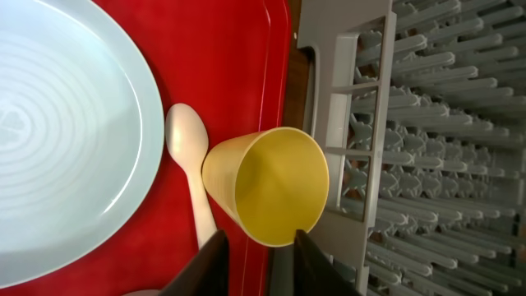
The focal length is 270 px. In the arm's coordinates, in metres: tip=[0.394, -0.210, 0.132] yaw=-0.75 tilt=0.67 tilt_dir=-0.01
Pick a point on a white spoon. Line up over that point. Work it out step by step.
White spoon: pixel (186, 136)
Spot straight below the gripper: (175, 186)
Error right in the picture ≈ 0.007 m
Error up in the picture ≈ 0.039 m
Picture right, in the arm's axes = (cos(yaw), sin(yaw)) = (cos(-0.75), sin(-0.75)) = (0.732, -0.682)
Picture up, in the arm's axes = (-sin(yaw), cos(yaw)) = (0.682, 0.732)
Move = error right × picture right + error up × picture up = 0.007 × (0.732, -0.682) + 0.039 × (0.682, 0.732) = (0.032, 0.024) m
New position = tip + move = (0.394, -0.210) + (0.032, 0.024) = (0.426, -0.186) m
Distance to move = √(0.032² + 0.024²) = 0.040 m
Lined up before the move (within 0.02 m)? 0.040 ≥ 0.02, so no
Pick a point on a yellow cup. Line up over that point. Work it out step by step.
Yellow cup: pixel (265, 171)
Spot straight below the gripper: (175, 186)
Error right in the picture ≈ 0.073 m
Error up in the picture ≈ 0.010 m
Picture right, in the arm's axes = (cos(yaw), sin(yaw)) = (cos(-0.75), sin(-0.75)) = (0.732, -0.682)
Picture up, in the arm's axes = (-sin(yaw), cos(yaw)) = (0.682, 0.732)
Move = error right × picture right + error up × picture up = 0.073 × (0.732, -0.682) + 0.010 × (0.682, 0.732) = (0.060, -0.042) m
New position = tip + move = (0.394, -0.210) + (0.060, -0.042) = (0.454, -0.252) m
Distance to move = √(0.060² + (-0.042)²) = 0.073 m
Lined up before the move (within 0.02 m)? 0.073 ≥ 0.02, so no
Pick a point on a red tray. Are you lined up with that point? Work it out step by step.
Red tray: pixel (212, 43)
Spot straight below the gripper: (175, 186)
Error right in the picture ≈ 0.030 m
Error up in the picture ≈ 0.119 m
Picture right, in the arm's axes = (cos(yaw), sin(yaw)) = (cos(-0.75), sin(-0.75)) = (0.732, -0.682)
Picture up, in the arm's axes = (-sin(yaw), cos(yaw)) = (0.682, 0.732)
Move = error right × picture right + error up × picture up = 0.030 × (0.732, -0.682) + 0.119 × (0.682, 0.732) = (0.103, 0.067) m
New position = tip + move = (0.394, -0.210) + (0.103, 0.067) = (0.497, -0.143) m
Distance to move = √(0.103² + 0.067²) = 0.123 m
Lined up (within 0.02 m)? 0.123 ≥ 0.02, so no
